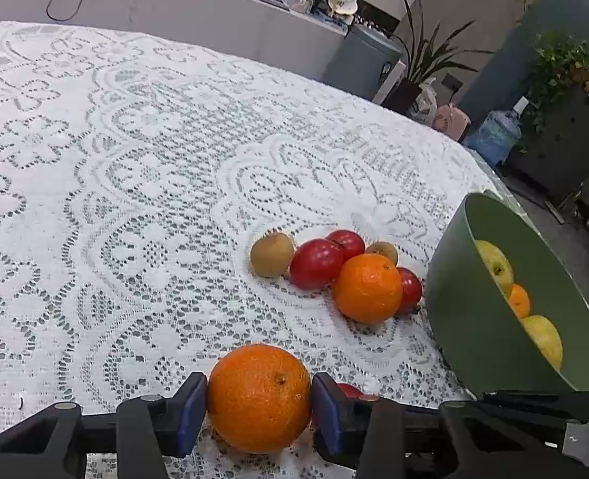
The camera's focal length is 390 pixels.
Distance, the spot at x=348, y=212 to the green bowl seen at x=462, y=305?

5.2 inches

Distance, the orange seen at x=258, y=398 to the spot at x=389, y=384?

5.0 inches

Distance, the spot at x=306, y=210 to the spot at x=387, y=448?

9.8 inches

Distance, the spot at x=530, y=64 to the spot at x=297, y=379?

118.1 inches

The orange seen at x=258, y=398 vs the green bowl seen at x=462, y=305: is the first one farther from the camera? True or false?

False

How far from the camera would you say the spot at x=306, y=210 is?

12.3 inches

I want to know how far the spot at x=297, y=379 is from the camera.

5.6 inches

